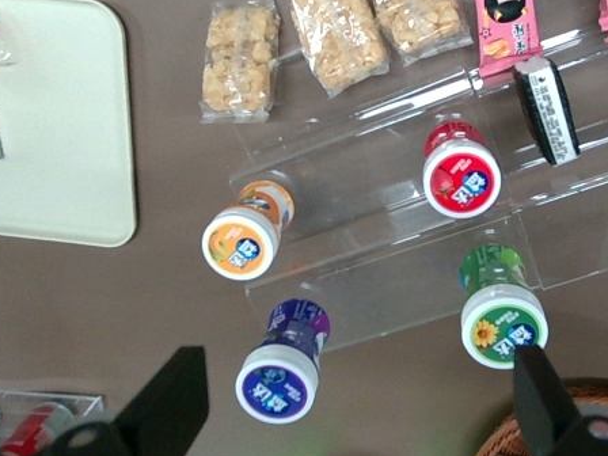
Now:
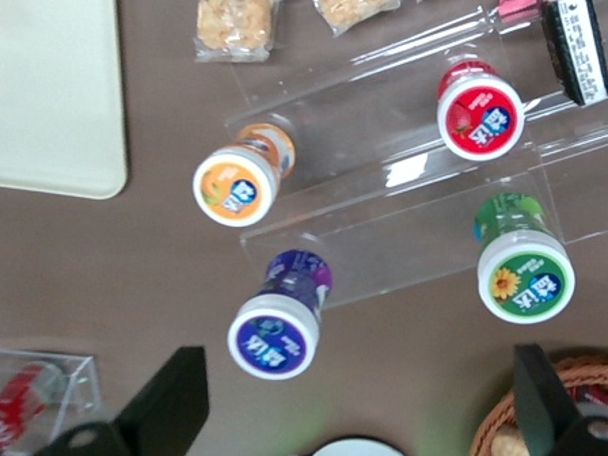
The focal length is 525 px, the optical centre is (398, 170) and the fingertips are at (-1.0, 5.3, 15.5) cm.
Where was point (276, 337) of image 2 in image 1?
[279, 384]
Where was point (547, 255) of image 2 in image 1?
[522, 308]
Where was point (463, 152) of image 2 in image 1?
[446, 211]
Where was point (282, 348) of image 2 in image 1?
[285, 394]
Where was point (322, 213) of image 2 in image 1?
[320, 265]
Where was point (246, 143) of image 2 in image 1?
[249, 202]
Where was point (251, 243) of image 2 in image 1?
[255, 293]
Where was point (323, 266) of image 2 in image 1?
[322, 314]
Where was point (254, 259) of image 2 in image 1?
[257, 308]
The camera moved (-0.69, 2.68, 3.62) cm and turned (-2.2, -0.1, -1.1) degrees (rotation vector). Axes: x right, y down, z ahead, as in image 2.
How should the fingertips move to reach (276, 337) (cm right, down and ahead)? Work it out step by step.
In image 1: (279, 384)
Lens distortion: small
Without the rotation = (279, 384) rotated by (2.2, 0.1, 1.1) degrees = (278, 359)
Disparity in y = 359 − 337 = 22 px
Pixels from centre = 359 − 170 = 189 px
Depth = (focal length × move down − pixels from centre × move ahead) / disparity = (525 × 2.68 − 189 × 3.62) / 22 = (1407 − 684.18) / 22 = 722.82 / 22 = 32.9 cm
Right of the camera = (x − centre x) × depth / focal length = (276 − 398) × 32.9 / 525 = -7.6 cm
Down from the camera = (y − centre y) × depth / focal length = (337 − 170) × 32.9 / 525 = 10.5 cm
Offset = (right, down, depth) − fingertips = (-7.6, 10.5, 32.9) − (-1.0, 5.3, 15.5) = (-6.6, 5.2, 17.4) cm
Is that point where the fingertips would close? no
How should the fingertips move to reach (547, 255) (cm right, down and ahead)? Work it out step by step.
In image 1: (522, 308)
Lens distortion: small
Without the rotation = (522, 308) rotated by (2.2, 0.1, 1.1) degrees = (519, 289)
Disparity in y = 289 − 255 = 34 px
Pixels from centre = 289 − 170 = 119 px
Depth = (focal length × move down − pixels from centre × move ahead) / disparity = (525 × 2.68 − 119 × 3.62) / 34 = (1407 − 430.78) / 34 = 976.22 / 34 = 28.7 cm
Right of the camera = (x − centre x) × depth / focal length = (547 − 398) × 28.7 / 525 = 8.1 cm
Down from the camera = (y − centre y) × depth / focal length = (255 − 170) × 28.7 / 525 = 4.6 cm
Offset = (right, down, depth) − fingertips = (8.1, 4.6, 28.7) − (-1.0, 5.3, 15.5) = (9.1, -0.7, 13.2) cm
Is that point where the fingertips would close? no
